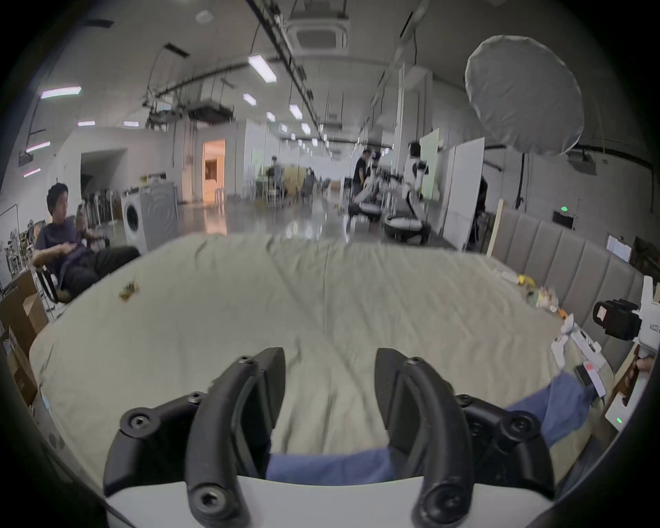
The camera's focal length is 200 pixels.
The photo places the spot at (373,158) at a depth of 12.1 ft.
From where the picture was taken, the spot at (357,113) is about 19.2 ft away.
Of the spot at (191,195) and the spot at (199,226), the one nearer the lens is the spot at (199,226).
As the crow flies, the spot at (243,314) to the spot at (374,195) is 13.7 ft.
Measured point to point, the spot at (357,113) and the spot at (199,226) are 21.7 ft apart.
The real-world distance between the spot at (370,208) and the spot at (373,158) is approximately 3.6 ft.
